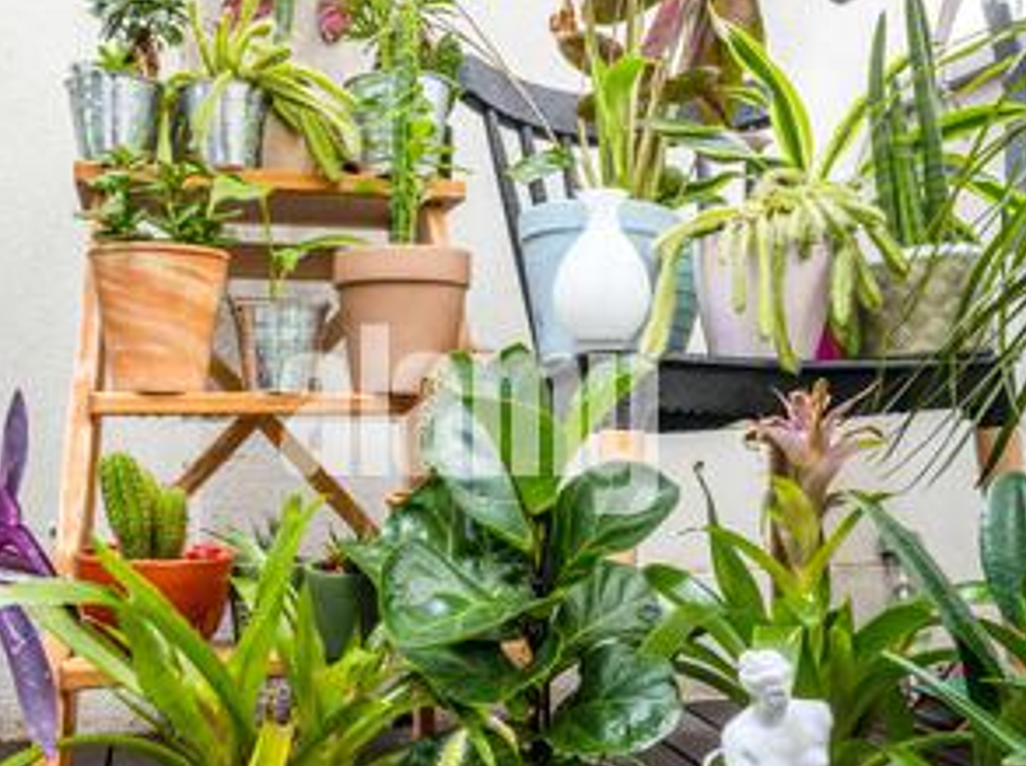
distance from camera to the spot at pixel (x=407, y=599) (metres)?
1.40 m
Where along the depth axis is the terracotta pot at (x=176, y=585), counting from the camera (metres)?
1.72 m
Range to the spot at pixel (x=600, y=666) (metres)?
1.47 m
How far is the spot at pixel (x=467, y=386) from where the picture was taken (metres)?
1.46 m
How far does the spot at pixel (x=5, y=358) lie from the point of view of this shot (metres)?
2.49 m
